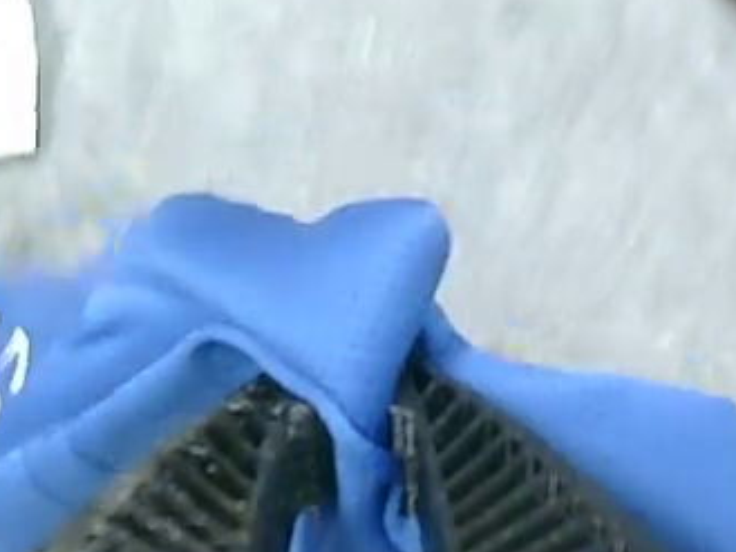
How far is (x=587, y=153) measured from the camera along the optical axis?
0.381m

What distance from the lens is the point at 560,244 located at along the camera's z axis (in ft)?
1.214

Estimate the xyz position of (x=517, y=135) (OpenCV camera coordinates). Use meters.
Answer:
(0.056, -0.053, 0.378)

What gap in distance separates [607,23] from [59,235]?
0.223 m

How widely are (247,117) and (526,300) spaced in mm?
119

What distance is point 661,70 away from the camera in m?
0.398

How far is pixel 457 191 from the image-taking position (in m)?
0.368

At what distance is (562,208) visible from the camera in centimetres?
37.4

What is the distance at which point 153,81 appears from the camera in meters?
0.357

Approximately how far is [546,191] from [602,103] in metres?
0.045

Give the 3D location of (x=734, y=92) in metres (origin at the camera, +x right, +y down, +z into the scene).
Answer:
(0.148, -0.074, 0.401)

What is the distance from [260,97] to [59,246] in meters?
0.087

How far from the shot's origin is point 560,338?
0.360 metres

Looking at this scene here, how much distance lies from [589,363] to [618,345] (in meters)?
0.014

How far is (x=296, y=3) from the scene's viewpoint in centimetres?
37.6

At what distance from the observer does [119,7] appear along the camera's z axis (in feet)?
1.185

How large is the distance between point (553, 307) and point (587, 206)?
0.042 metres

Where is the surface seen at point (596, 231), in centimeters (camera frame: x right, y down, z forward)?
(8.5, -1.7, 37.4)

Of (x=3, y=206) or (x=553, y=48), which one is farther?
(x=553, y=48)
